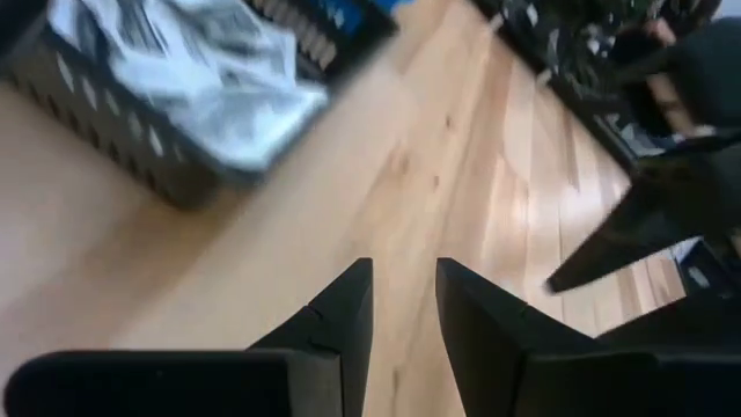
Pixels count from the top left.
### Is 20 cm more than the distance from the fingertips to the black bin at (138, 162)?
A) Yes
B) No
A

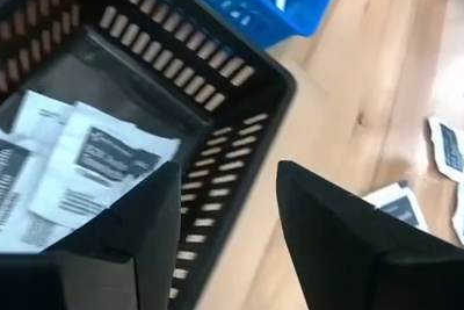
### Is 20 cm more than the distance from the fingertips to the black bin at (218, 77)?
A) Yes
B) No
A

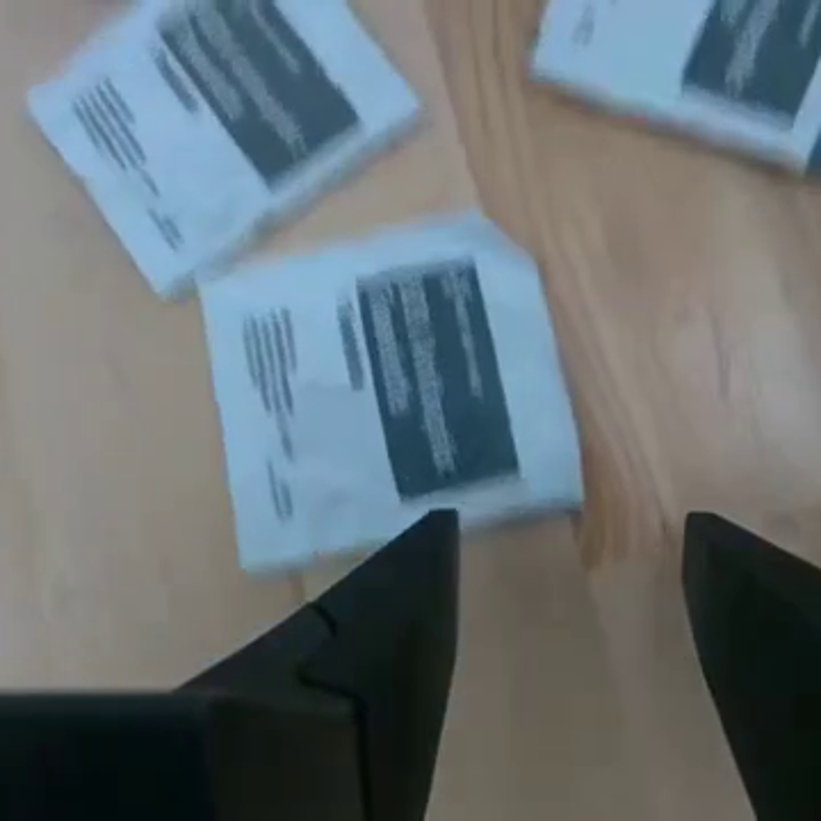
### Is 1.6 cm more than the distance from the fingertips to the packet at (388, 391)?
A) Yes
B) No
B

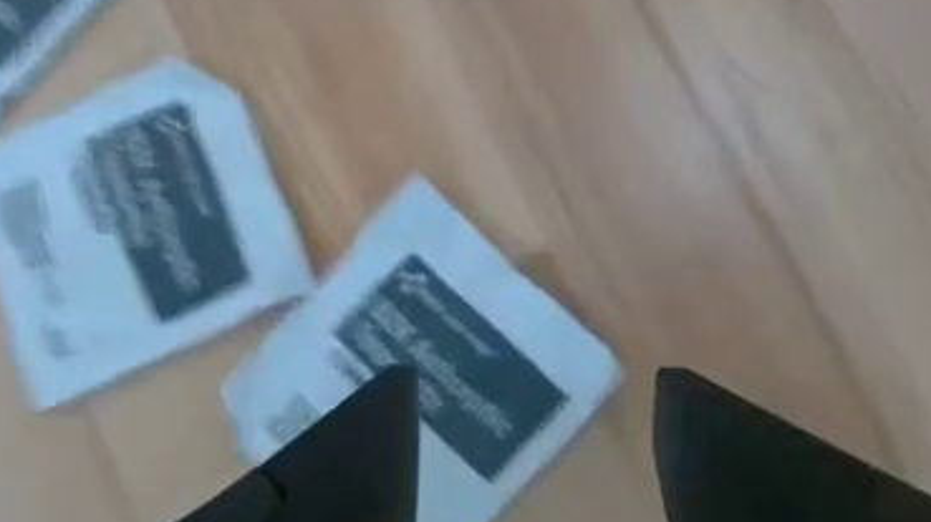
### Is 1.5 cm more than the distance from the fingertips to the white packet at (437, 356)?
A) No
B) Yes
A

